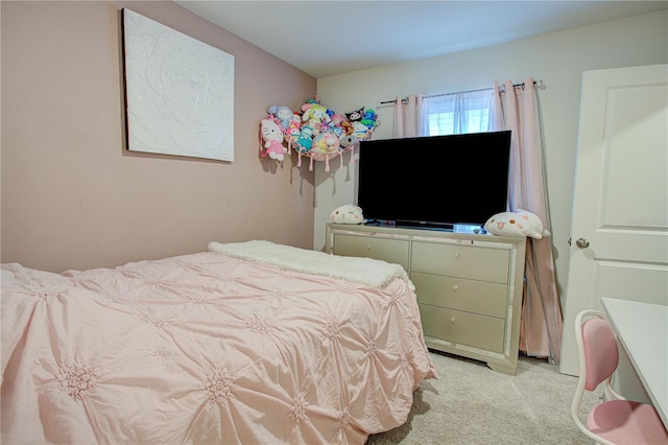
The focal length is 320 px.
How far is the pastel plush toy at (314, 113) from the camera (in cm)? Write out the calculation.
Edges: (302, 116), (330, 116)
Physical size ≈ 27.6 cm
Size in the image = 330 - 302 = 28 px
Depth = focal length · physical size / size in the image = 320 · 27.6 / 28 = 315.4 cm
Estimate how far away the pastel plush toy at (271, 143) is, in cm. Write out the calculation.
Edges: (272, 118), (273, 160)
Physical size ≈ 37.1 cm
Size in the image = √((273 - 272)² + (160 - 118)²) = 42 px
Depth = focal length · physical size / size in the image = 320 · 37.1 / 42 = 282.7 cm
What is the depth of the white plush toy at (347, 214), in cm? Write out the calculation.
Edges: (329, 216), (363, 216)
Physical size ≈ 30.4 cm
Size in the image = 363 - 329 = 34 px
Depth = focal length · physical size / size in the image = 320 · 30.4 / 34 = 286.1 cm
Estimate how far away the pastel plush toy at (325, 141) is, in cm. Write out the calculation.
Edges: (312, 144), (339, 144)
Physical size ≈ 26.3 cm
Size in the image = 339 - 312 = 27 px
Depth = focal length · physical size / size in the image = 320 · 26.3 / 27 = 311.7 cm
